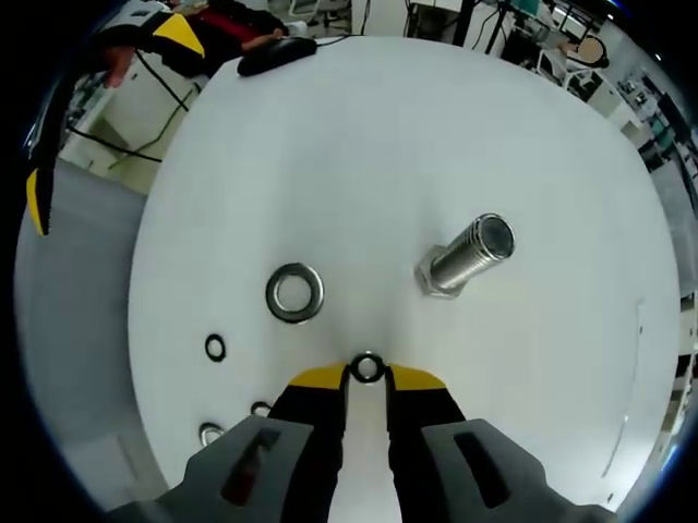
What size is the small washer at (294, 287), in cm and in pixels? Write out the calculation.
True size ≈ 3.6 cm
Edge pixels: (294, 263), (294, 323)
Size in the image = 323 - 263 = 60 px
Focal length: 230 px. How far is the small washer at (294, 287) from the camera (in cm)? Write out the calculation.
Depth = focal length × true size / size in the image = 230 × 3.6 / 60 = 13.8 cm
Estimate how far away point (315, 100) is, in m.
0.176
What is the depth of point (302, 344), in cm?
12.5
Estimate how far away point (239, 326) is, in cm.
12.7
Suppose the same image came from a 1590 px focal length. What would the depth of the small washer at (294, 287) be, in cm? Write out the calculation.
Depth = focal length × true size / size in the image = 1590 × 3.6 / 60 = 95.4 cm
